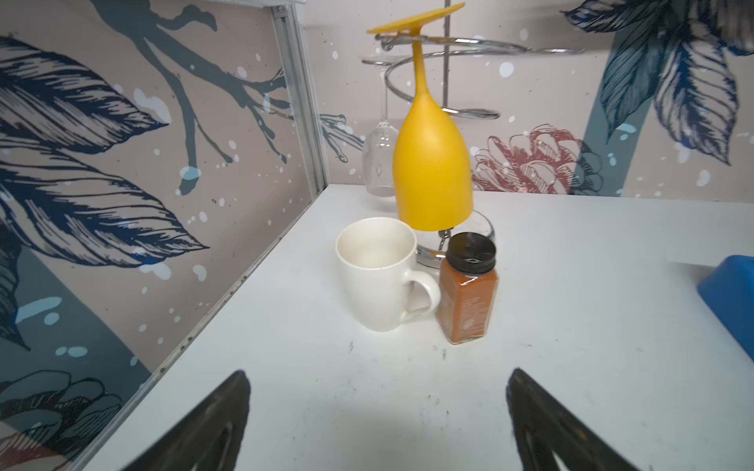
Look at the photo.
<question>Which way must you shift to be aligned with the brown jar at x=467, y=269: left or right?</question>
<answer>Right</answer>
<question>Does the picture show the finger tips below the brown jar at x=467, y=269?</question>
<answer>Yes</answer>
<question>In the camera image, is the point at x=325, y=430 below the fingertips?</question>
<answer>Yes</answer>
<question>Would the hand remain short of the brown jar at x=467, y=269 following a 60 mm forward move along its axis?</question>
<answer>Yes</answer>
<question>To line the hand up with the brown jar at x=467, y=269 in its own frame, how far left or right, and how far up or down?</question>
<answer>80 mm right, 44 mm down</answer>
